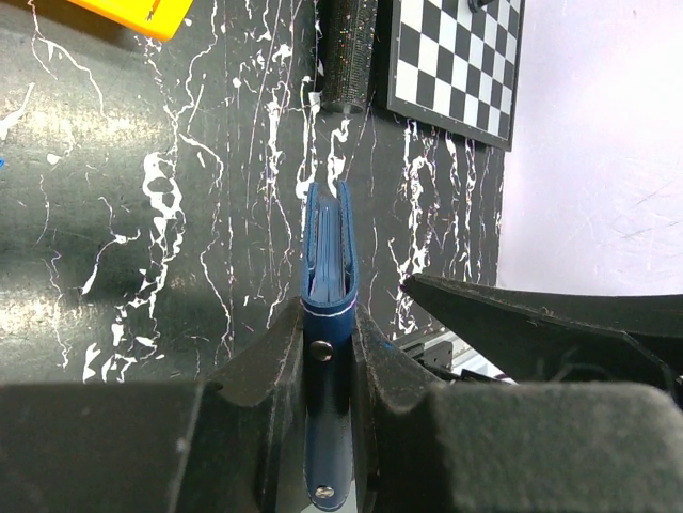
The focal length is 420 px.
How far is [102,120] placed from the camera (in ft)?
0.808

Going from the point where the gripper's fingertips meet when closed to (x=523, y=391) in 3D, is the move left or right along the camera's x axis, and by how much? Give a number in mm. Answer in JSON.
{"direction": "right", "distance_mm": 17}

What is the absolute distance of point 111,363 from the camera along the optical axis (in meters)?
0.267

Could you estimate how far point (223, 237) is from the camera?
1.036 feet

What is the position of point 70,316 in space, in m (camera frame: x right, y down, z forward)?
(-0.156, 0.034, 0.246)

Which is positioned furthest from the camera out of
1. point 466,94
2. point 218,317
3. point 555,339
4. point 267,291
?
point 466,94

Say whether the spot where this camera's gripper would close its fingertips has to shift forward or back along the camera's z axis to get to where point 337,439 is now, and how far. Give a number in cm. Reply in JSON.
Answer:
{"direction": "back", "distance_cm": 2.3}

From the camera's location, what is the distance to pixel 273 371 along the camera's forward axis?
0.083m

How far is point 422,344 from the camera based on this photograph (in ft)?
1.787

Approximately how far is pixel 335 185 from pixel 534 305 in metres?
0.271

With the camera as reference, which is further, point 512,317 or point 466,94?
point 466,94

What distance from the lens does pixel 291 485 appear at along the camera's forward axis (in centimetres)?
7.6

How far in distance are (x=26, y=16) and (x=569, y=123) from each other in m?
0.657

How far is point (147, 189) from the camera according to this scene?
0.888ft

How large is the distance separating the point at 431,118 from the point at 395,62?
0.271 feet

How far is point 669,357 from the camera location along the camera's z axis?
0.414ft

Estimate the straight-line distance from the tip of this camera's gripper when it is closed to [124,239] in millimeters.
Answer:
177

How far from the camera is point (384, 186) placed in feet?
1.484

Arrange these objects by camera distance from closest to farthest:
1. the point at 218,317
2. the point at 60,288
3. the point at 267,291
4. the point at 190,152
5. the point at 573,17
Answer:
the point at 60,288 → the point at 190,152 → the point at 218,317 → the point at 267,291 → the point at 573,17

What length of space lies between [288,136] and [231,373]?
0.970 ft

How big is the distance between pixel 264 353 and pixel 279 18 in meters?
0.316

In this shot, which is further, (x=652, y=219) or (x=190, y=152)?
(x=652, y=219)

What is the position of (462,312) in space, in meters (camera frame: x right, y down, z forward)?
(0.053, 0.021, 0.170)

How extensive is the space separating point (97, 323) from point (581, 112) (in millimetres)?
669

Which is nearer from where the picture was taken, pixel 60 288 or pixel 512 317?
pixel 512 317

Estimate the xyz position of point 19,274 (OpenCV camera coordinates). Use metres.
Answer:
(-0.172, 0.008, 0.226)

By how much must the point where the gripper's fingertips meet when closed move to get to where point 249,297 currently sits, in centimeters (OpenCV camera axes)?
(-6.7, 1.2, 19.1)
